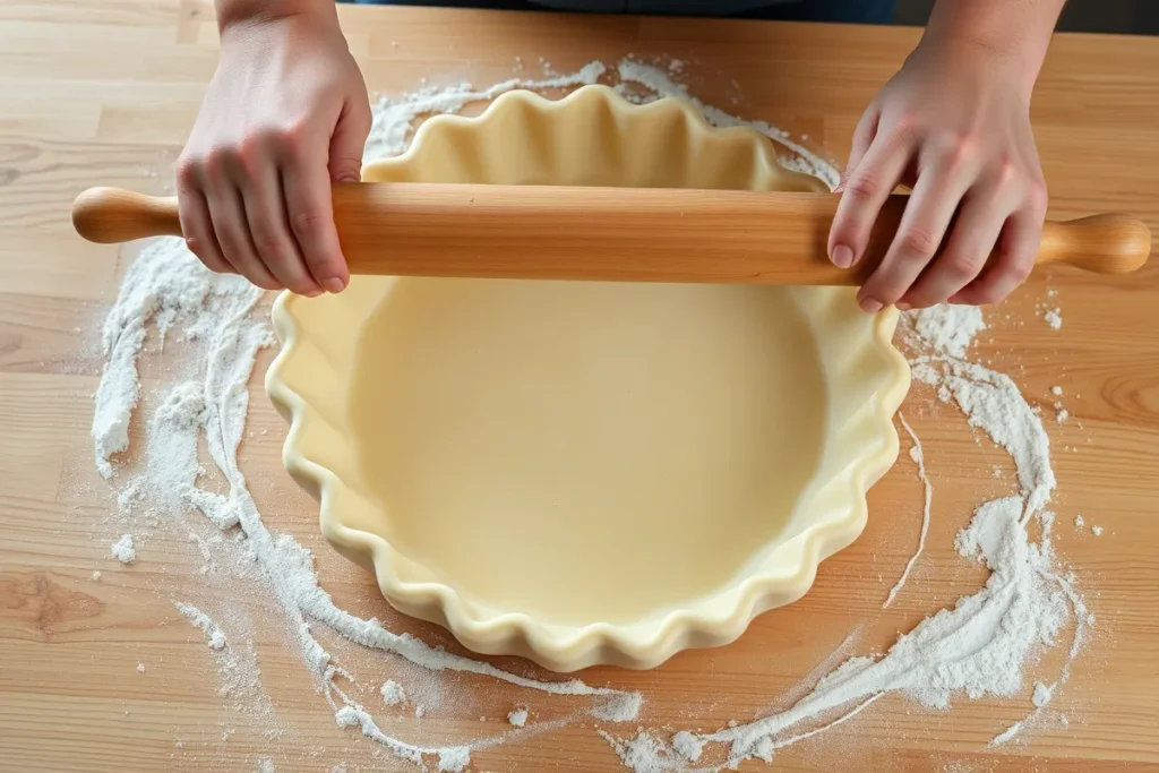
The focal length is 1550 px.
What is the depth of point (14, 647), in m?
0.667
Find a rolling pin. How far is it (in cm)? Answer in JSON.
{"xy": [600, 232], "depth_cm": 63.0}
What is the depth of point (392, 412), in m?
0.700
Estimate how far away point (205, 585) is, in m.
0.675
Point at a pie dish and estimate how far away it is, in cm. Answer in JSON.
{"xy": [585, 411], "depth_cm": 70.1}
